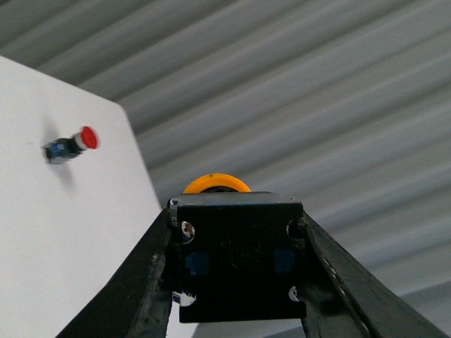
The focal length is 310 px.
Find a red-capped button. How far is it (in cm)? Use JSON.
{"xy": [89, 137], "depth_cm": 48.1}
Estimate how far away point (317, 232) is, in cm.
8.3
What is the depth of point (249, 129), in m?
0.95
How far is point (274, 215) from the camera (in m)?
0.08
